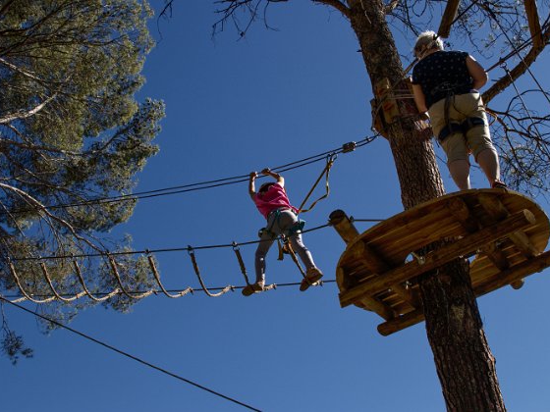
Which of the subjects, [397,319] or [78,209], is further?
[78,209]

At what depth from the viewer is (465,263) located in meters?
4.03

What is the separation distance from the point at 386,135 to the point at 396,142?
20 centimetres

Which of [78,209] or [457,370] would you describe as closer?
[457,370]

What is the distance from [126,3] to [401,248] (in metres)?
8.27

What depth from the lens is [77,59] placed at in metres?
10.5

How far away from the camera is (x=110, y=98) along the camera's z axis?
36.0 ft

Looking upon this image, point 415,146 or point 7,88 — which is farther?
point 7,88

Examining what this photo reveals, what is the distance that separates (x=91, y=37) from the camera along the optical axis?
1039cm

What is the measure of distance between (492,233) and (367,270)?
29.7 inches

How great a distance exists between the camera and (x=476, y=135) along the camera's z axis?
3.90 metres

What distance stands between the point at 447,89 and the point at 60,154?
25.6 feet

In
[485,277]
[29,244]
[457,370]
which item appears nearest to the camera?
[457,370]

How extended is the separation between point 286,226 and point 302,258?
32 cm

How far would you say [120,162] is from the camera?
10603 mm

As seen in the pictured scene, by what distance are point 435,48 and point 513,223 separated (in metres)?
1.27

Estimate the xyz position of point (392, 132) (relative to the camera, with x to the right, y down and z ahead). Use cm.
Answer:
(80, -50, 477)

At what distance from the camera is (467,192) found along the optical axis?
3.48 meters

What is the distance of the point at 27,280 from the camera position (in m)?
10.0

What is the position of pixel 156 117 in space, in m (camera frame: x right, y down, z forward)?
(-1.85, -1.39, 10.97)

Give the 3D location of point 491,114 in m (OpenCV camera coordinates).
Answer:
(1.57, -0.67, 5.11)

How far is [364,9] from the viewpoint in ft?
17.6

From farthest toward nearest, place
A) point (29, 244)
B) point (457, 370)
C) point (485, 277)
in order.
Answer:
1. point (29, 244)
2. point (485, 277)
3. point (457, 370)
